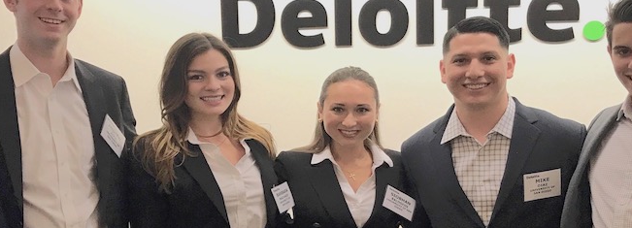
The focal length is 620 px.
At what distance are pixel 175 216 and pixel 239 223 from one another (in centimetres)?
25

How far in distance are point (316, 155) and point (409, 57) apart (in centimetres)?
183

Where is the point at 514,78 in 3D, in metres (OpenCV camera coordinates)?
(1.35, -0.25, 4.24)

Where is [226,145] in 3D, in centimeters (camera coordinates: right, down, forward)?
(-37, 13, 257)

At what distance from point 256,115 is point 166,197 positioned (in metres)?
1.95

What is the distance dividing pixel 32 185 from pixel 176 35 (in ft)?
6.84

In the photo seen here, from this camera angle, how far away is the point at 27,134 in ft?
7.61

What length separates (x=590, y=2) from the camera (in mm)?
4155

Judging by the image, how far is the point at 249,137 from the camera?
103 inches

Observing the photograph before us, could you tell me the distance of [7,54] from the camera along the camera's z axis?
237 cm

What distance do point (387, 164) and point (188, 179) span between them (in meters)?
0.82

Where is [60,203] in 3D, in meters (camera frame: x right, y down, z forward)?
(-0.97, 0.34, 2.33)

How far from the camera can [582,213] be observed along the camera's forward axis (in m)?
2.32

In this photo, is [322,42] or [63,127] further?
[322,42]

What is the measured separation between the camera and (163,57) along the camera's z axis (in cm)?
426

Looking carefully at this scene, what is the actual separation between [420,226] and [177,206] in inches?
39.2

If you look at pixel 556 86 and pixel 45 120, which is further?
pixel 556 86

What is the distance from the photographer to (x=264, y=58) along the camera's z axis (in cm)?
422

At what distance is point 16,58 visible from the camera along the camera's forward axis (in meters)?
2.36

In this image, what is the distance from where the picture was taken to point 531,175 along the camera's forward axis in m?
2.37

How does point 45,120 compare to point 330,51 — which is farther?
point 330,51
